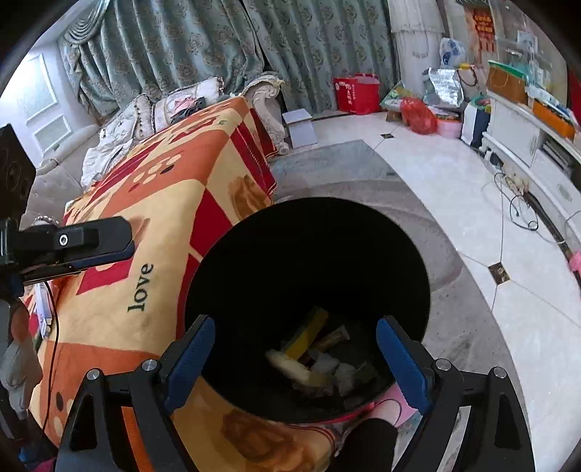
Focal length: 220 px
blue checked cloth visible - 0
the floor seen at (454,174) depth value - 35 inches
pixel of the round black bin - (308,232)
